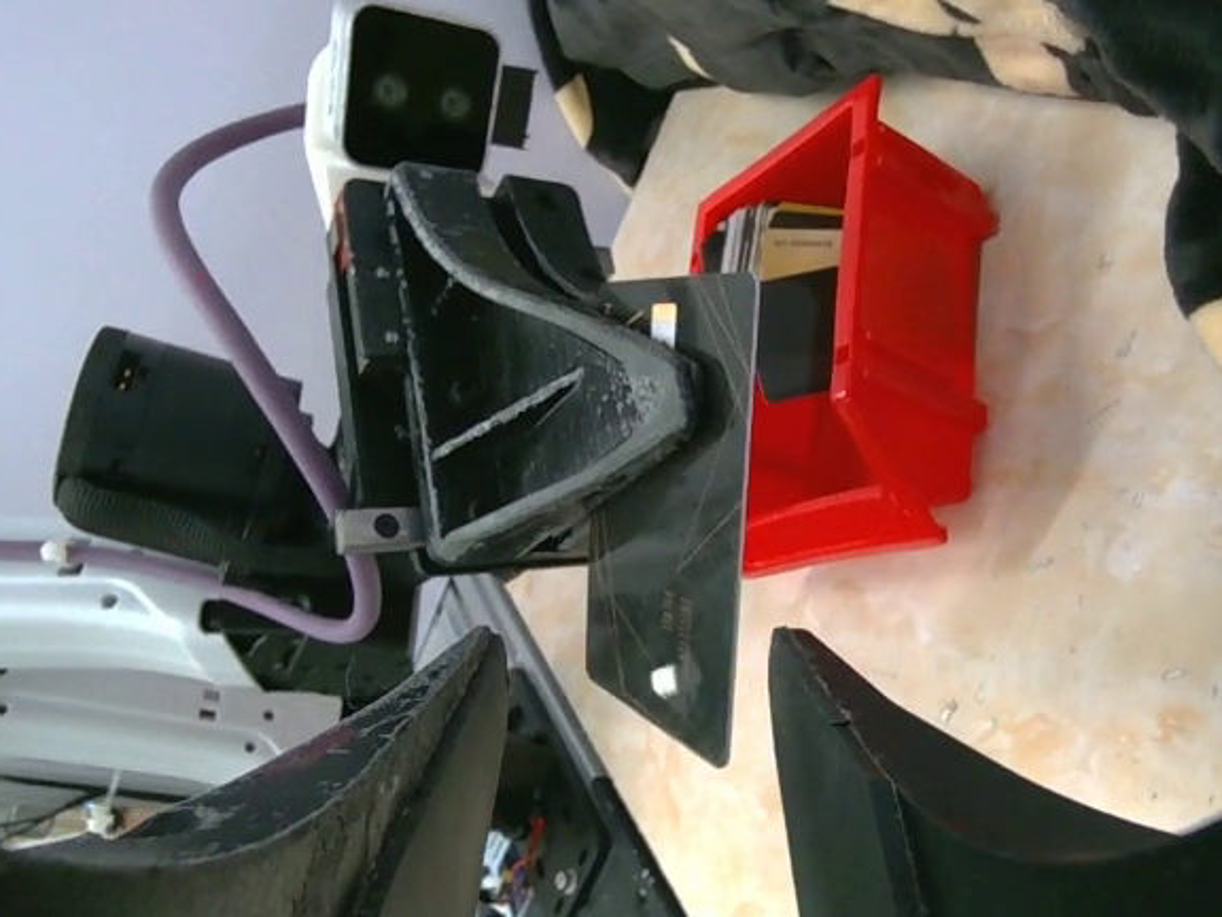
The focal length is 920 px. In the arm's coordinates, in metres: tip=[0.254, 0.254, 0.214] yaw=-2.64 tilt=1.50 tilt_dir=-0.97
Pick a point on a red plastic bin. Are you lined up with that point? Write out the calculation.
Red plastic bin: pixel (881, 181)
Going straight down, the gripper lands at: (727, 667)
Error right in the picture ≈ -0.021 m (measured parallel to the ground, though from here the point appears right of the landing spot)
Error up in the picture ≈ 0.234 m
Picture right, in the arm's axes = (cos(yaw), sin(yaw)) = (cos(-2.64), sin(-2.64)) = (-0.877, -0.481)
Picture up, in the arm's axes = (-sin(yaw), cos(yaw)) = (0.481, -0.877)
Move = error right × picture right + error up × picture up = -0.021 × (-0.877, -0.481) + 0.234 × (0.481, -0.877) = (0.131, -0.195) m
Goal = tip + move = (0.254, 0.254) + (0.131, -0.195) = (0.385, 0.059) m
Length of the move = √(0.131² + (-0.195)²) = 0.235 m
Lined up (within 0.02 m)? 0.235 ≥ 0.02, so no
